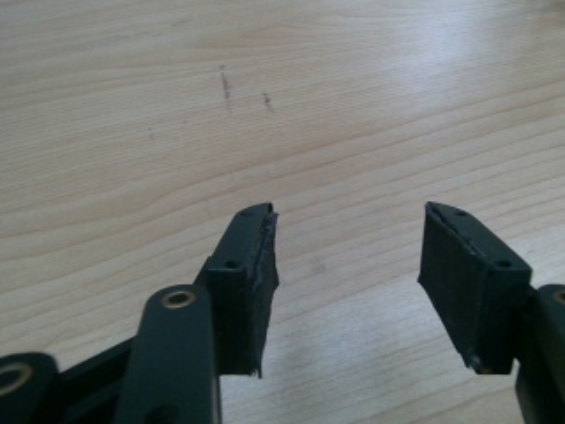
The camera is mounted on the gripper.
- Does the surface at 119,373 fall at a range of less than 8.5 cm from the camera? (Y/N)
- Y
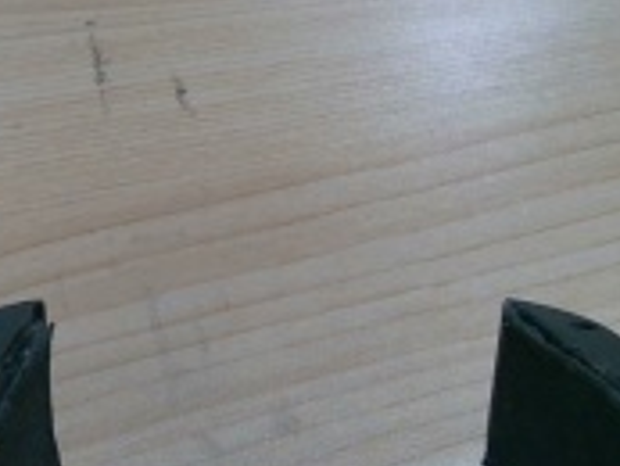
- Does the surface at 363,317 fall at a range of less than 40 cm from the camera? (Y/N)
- Y
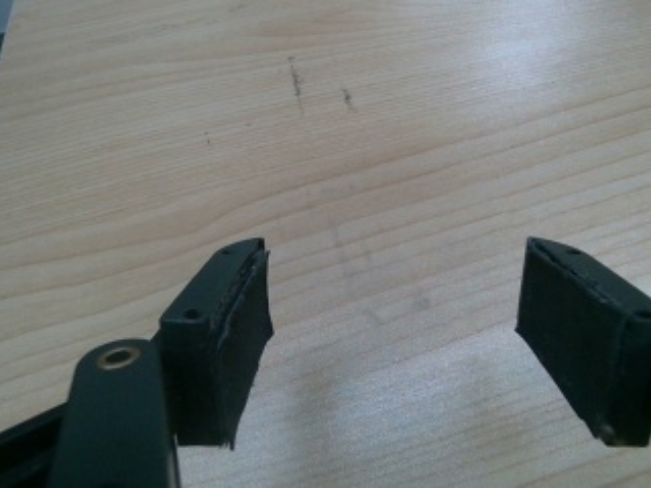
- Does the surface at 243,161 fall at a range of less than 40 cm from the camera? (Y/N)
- Y
